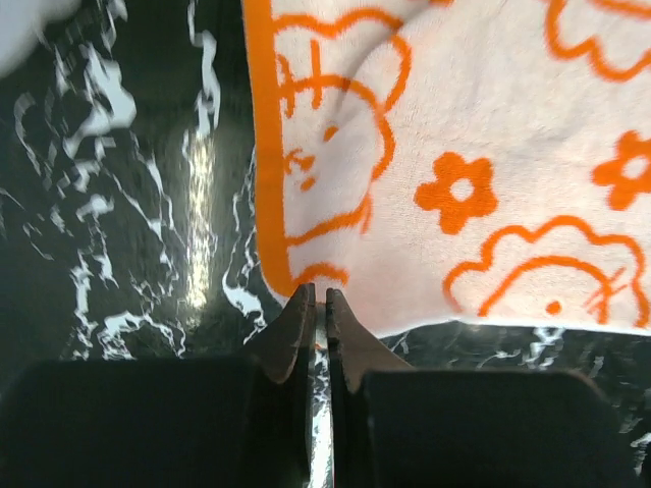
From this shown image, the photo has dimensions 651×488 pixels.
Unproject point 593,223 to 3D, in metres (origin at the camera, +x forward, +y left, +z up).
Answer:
(0.238, -0.163, 0.012)

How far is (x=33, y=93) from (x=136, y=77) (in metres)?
0.055

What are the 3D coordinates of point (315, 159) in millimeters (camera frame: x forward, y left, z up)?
(217, 6, 46)

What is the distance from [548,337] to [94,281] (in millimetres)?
315

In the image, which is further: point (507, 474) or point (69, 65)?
point (69, 65)

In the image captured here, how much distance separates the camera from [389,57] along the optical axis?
0.206 m

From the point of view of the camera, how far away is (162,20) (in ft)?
0.678

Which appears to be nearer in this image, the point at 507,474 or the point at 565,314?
the point at 507,474

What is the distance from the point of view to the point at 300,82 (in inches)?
8.27

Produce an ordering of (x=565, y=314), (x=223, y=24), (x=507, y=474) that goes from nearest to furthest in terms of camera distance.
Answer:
(x=507, y=474)
(x=223, y=24)
(x=565, y=314)

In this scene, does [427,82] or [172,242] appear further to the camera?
[172,242]

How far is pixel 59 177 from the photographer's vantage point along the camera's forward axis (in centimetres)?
22.7

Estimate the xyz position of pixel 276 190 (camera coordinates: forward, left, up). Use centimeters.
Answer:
(21.8, 2.7, 2.9)

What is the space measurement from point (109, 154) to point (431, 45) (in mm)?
186

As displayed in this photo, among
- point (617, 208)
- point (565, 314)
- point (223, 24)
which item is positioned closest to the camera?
point (223, 24)

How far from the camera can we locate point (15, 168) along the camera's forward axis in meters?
0.223

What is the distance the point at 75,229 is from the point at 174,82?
0.107 m

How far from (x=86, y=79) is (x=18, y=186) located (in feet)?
0.244

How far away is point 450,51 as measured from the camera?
0.208 metres

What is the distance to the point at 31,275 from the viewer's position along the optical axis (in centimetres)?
24.3

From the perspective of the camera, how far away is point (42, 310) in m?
0.251

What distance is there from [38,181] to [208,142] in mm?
100

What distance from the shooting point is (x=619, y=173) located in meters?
0.232
